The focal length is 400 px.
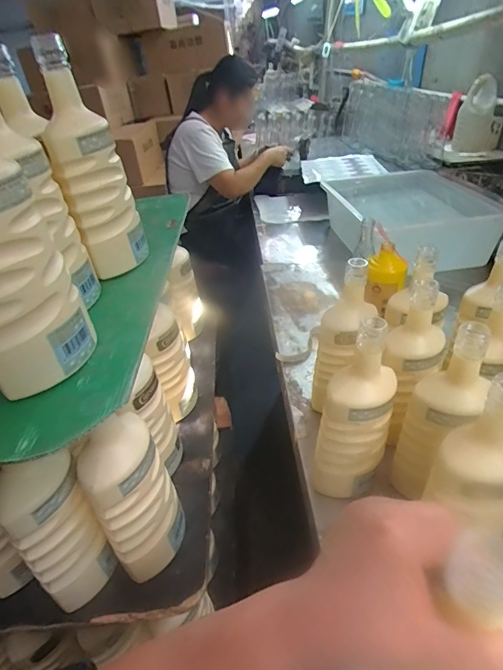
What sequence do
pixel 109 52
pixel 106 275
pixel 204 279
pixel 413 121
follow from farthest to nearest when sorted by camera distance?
1. pixel 109 52
2. pixel 204 279
3. pixel 413 121
4. pixel 106 275

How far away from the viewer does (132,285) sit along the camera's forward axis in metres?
0.507

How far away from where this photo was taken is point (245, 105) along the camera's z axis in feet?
5.292

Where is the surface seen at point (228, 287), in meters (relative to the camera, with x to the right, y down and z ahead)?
(-0.107, -0.218, 1.857)

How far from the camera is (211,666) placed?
0.241m

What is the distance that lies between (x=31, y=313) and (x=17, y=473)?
6.00 inches

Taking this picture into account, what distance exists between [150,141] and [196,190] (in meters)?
0.722

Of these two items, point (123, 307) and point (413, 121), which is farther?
point (413, 121)

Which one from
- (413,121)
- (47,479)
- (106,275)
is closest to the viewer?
(47,479)

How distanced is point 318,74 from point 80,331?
249.9 centimetres

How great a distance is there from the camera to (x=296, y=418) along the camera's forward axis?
2.183ft

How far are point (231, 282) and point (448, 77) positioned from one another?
1.375 meters

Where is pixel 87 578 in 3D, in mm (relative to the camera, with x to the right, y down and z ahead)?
(-176, 261, 430)

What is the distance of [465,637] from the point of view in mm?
202

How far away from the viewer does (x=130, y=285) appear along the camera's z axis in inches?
20.05

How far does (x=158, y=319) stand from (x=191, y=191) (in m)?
1.149

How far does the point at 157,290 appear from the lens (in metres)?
0.485

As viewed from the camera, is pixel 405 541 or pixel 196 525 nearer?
pixel 405 541

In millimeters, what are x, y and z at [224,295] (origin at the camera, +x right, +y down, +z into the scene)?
(-126, -185, 1870)

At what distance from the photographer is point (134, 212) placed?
52.6cm

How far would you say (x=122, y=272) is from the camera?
0.531 m

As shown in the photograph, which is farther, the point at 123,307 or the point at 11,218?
the point at 123,307

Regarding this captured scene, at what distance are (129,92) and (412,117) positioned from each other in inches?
64.30
